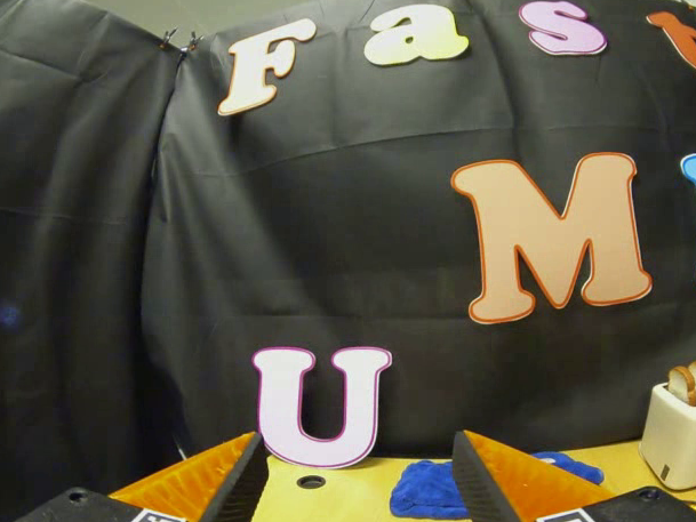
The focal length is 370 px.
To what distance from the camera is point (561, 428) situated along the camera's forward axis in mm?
528

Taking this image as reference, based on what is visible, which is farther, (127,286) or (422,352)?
(127,286)

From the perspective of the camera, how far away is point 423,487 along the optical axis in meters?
0.47

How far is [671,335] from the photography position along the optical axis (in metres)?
0.45

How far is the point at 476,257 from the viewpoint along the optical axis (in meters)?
0.59

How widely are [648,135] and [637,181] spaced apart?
0.13m

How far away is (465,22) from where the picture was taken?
642 millimetres

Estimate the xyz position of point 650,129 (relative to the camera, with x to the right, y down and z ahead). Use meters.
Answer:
(0.592, -0.308, 0.492)

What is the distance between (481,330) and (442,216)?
0.23 meters

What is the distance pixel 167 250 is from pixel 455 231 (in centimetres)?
63.3

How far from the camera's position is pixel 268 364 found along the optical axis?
0.69 m

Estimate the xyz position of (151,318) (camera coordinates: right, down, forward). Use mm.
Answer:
(-475, 150, 780)

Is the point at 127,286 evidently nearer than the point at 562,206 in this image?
No

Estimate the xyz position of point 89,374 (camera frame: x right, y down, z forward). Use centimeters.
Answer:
(-56.1, 26.6, 60.8)

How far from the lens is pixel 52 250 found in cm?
58.0

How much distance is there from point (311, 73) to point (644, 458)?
1.15 m

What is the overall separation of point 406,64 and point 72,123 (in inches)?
31.11

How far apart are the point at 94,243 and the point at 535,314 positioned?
904mm

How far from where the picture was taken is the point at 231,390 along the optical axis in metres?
0.72

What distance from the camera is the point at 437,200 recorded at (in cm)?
61.6
